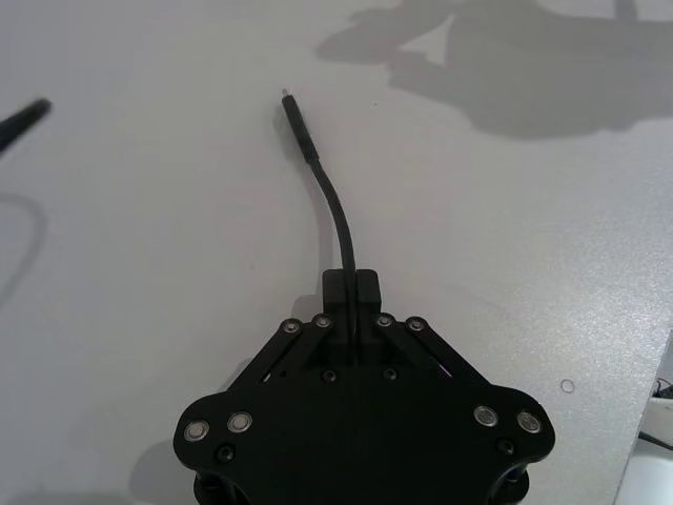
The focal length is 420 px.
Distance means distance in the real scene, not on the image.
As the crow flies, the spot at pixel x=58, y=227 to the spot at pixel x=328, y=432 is 8.1 in.
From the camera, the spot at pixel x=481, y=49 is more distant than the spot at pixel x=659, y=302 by 2.9 in.
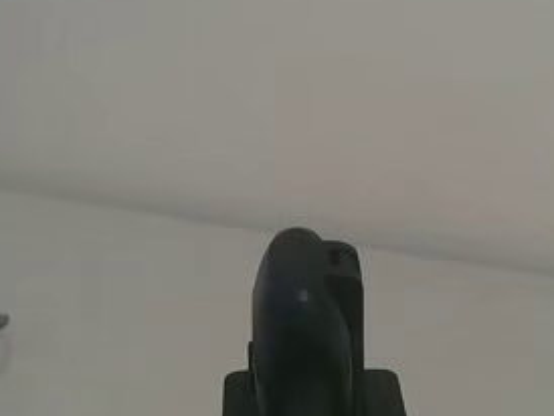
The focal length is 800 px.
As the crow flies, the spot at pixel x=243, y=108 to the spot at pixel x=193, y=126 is 1.9 in.
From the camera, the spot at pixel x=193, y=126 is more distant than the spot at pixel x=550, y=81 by 4.2 in.
